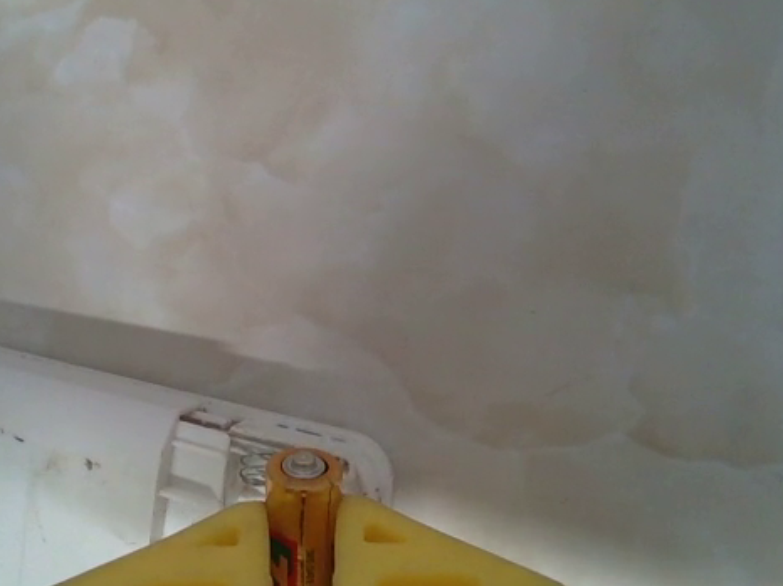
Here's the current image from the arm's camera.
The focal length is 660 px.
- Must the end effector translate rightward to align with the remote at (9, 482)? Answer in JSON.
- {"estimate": false}
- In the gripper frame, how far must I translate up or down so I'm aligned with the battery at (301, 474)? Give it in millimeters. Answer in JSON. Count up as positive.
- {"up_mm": 13}
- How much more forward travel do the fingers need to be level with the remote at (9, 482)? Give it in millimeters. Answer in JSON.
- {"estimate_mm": 26}
